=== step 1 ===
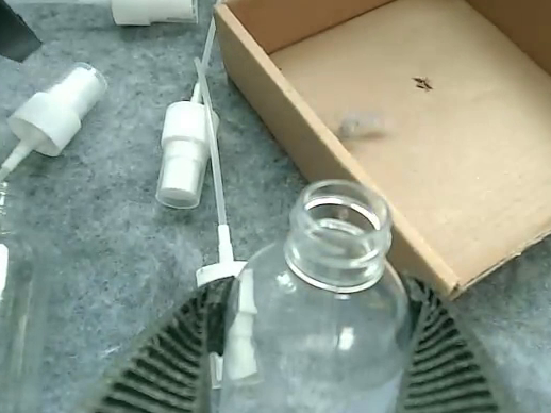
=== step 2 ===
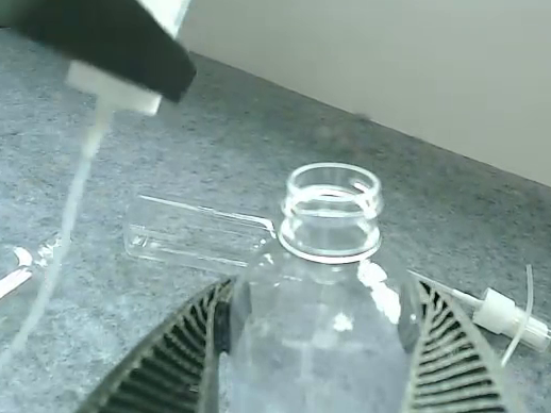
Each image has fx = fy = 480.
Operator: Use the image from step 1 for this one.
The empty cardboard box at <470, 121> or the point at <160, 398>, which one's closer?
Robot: point at <160, 398>
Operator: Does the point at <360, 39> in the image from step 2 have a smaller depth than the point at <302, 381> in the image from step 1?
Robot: no
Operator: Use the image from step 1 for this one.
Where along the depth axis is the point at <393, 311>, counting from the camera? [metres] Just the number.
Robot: 0.104
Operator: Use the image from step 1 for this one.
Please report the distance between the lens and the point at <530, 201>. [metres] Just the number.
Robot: 0.212
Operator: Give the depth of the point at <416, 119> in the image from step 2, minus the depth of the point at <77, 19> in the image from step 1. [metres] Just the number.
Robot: 0.217
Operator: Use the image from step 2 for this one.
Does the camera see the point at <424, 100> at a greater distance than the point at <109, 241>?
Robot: yes
